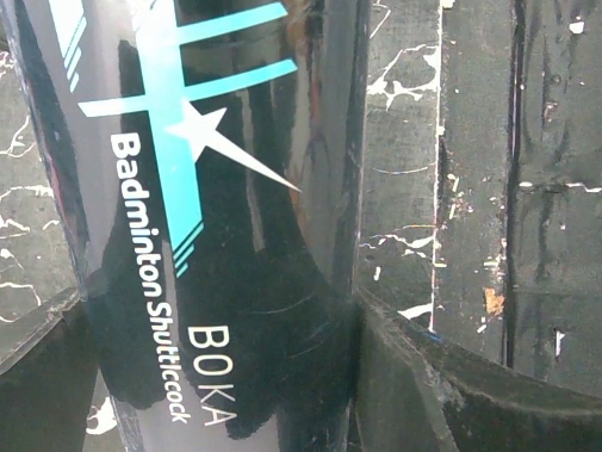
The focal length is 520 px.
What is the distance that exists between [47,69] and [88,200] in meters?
0.022

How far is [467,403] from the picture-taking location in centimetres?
7.6

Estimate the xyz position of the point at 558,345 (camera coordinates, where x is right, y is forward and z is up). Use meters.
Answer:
(0.120, 0.261, -0.057)

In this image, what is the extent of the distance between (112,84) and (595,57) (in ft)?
0.854

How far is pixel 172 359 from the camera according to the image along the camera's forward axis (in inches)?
3.83

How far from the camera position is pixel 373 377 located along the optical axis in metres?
0.121

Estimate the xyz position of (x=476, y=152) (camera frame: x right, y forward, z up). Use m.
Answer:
(0.086, 0.272, 0.037)

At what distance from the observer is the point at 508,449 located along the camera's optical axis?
66 mm

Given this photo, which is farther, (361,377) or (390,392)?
(361,377)

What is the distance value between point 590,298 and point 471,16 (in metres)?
0.149

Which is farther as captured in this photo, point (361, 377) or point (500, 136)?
point (500, 136)

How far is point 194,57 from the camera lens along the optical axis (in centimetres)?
7.2

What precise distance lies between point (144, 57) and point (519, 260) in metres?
0.237

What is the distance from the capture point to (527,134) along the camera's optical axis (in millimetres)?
269

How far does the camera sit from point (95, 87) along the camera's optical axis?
2.88 inches

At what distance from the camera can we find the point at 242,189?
0.273 ft

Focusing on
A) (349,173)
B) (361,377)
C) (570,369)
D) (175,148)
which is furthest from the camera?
(570,369)

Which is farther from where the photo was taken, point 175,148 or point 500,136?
point 500,136

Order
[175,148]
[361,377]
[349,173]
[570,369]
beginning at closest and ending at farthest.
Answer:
[175,148] < [349,173] < [361,377] < [570,369]

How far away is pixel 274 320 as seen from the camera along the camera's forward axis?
97mm

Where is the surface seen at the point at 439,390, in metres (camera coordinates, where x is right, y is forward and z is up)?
(0.022, 0.086, -0.026)

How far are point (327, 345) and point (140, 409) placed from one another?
0.140 feet

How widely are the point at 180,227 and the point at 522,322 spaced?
226 mm
